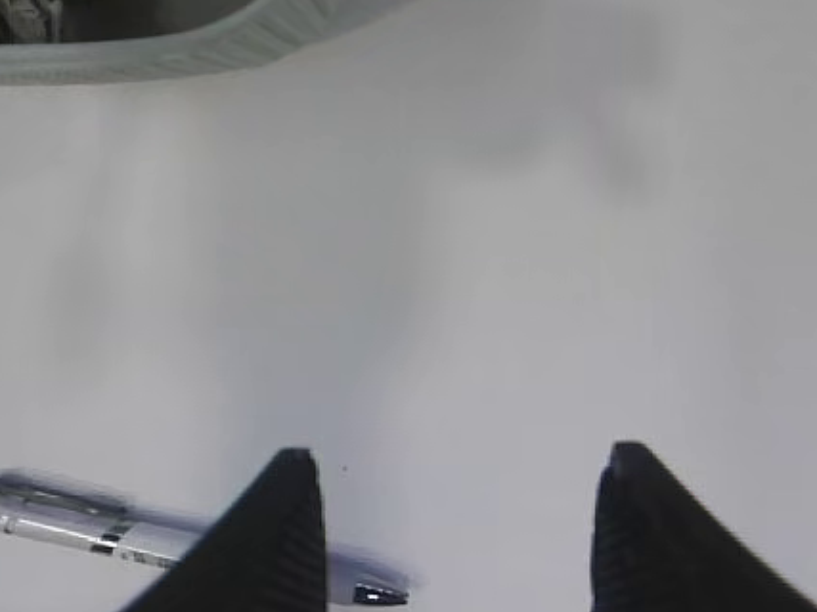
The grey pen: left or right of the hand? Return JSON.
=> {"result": "left"}
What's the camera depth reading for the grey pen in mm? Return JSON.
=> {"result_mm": 286}
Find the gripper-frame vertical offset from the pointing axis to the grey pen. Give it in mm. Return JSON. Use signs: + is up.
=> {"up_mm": -108}
